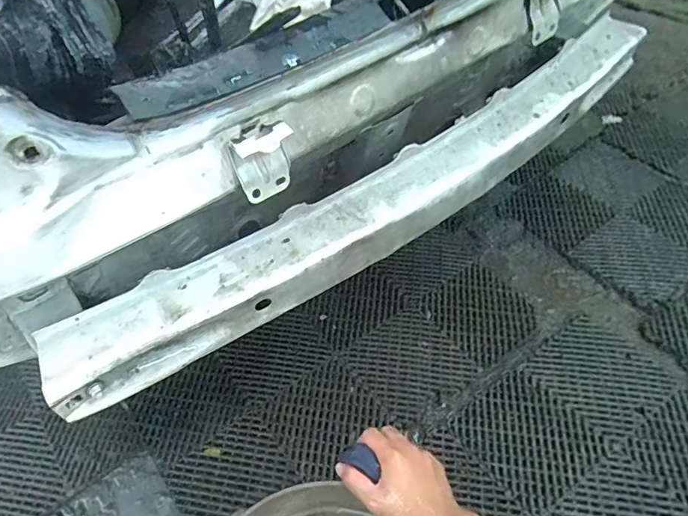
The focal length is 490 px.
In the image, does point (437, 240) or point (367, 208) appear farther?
point (437, 240)

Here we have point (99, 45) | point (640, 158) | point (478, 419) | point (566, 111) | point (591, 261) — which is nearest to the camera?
point (99, 45)

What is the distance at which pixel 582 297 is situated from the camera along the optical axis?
107.9cm

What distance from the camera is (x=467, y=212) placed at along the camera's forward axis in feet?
3.955

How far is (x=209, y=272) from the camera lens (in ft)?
1.833

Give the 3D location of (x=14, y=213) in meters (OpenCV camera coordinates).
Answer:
(-0.259, -0.035, 0.364)

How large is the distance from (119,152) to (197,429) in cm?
63.3

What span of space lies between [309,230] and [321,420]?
45.3 cm

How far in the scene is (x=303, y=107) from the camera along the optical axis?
0.485m

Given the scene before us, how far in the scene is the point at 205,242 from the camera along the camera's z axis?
684mm

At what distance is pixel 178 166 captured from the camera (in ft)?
1.432

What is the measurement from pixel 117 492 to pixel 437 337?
0.663 m

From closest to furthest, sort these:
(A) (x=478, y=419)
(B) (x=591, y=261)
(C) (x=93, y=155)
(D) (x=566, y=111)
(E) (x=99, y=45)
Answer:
(C) (x=93, y=155), (E) (x=99, y=45), (D) (x=566, y=111), (A) (x=478, y=419), (B) (x=591, y=261)

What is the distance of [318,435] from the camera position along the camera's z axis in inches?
35.00

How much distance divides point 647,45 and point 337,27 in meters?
1.420

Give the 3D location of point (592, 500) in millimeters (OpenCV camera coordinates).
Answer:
(385, 382, 811)

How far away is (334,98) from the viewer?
1.660 ft

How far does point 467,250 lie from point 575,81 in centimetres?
45.5

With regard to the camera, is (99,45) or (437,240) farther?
(437,240)

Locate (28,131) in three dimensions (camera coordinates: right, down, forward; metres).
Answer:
(-0.225, -0.090, 0.333)

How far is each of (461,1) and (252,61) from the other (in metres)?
0.237

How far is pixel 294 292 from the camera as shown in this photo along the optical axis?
0.580 m

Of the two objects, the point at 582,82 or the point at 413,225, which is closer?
the point at 413,225
